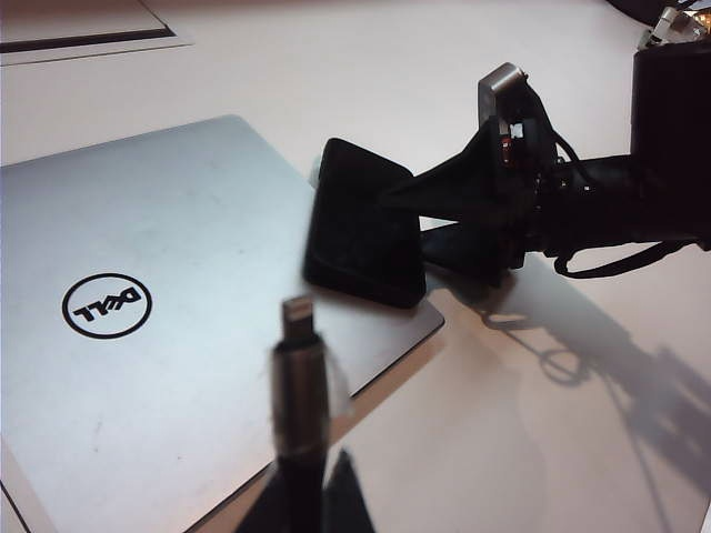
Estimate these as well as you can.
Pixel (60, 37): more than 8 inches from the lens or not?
Yes
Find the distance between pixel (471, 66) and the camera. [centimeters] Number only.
65.2
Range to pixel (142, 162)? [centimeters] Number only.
32.8
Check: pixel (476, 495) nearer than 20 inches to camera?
Yes
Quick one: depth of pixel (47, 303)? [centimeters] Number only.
24.7
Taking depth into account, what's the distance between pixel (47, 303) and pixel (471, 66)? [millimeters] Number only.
572
